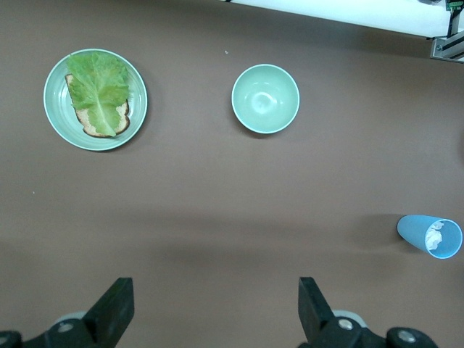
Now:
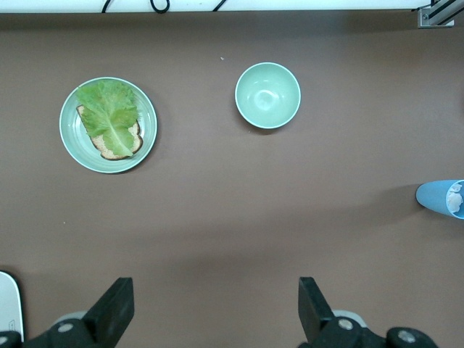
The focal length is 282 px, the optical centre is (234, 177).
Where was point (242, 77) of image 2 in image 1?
[242, 75]
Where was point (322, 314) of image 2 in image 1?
on the gripper
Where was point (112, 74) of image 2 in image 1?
[108, 47]
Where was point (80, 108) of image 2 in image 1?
[69, 77]
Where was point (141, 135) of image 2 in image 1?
[129, 116]
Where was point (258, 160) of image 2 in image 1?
[245, 163]
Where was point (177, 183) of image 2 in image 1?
[158, 172]
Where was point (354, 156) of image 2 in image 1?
[342, 175]
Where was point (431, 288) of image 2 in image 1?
[395, 320]
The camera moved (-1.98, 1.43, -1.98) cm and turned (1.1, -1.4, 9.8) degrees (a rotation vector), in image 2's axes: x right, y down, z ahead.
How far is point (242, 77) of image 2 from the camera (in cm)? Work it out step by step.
Same point in image 1: (242, 75)
Lens distortion: small
With the camera's turn undone = (242, 75) rotated by (-1.1, 1.4, -9.8) degrees = (232, 81)
Parallax in x = 232 - 242 = -10 px
Pixels from centre = 232 - 234 = -2 px
Depth = (focal length * move right - pixels from centre * move ahead) / parallax = (282 * (-1.98) - (-2) * (-1.98)) / (-10) = (-558.36 - 3.96) / (-10) = -562.32 / (-10) = 56.2 cm
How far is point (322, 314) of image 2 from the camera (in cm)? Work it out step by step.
Same point in image 1: it moves with the camera, so can't triangulate
Depth ≈ 11.4 cm
